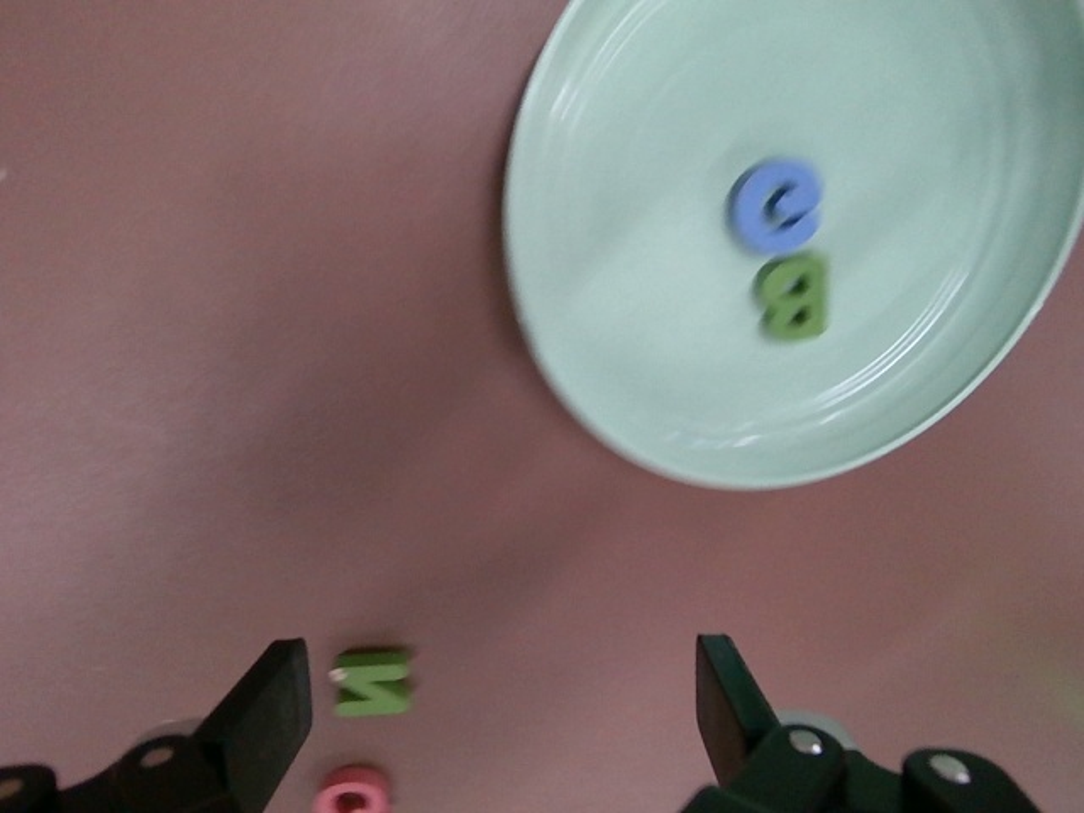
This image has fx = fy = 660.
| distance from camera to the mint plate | 9.4 inches |
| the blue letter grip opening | 1.2 inches |
